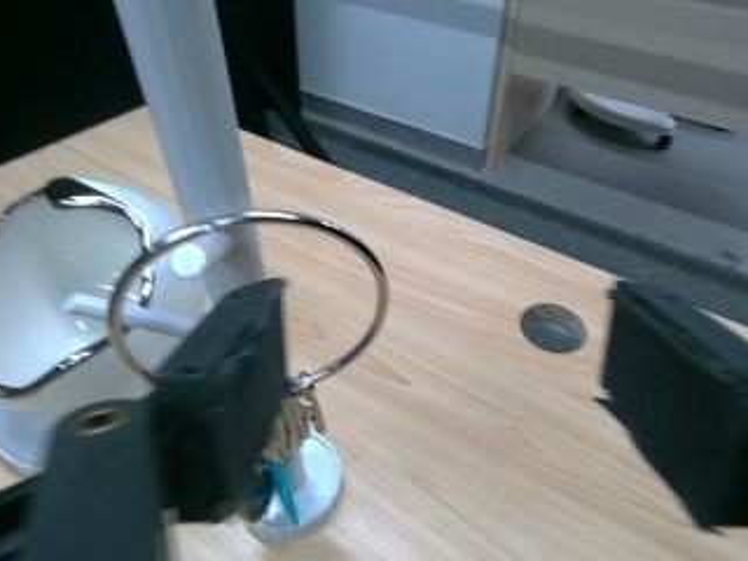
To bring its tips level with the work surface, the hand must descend 20.0 cm.
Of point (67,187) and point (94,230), point (94,230) is lower.
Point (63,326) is 3.2 cm above the work surface.
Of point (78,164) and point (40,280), point (40,280) is higher.
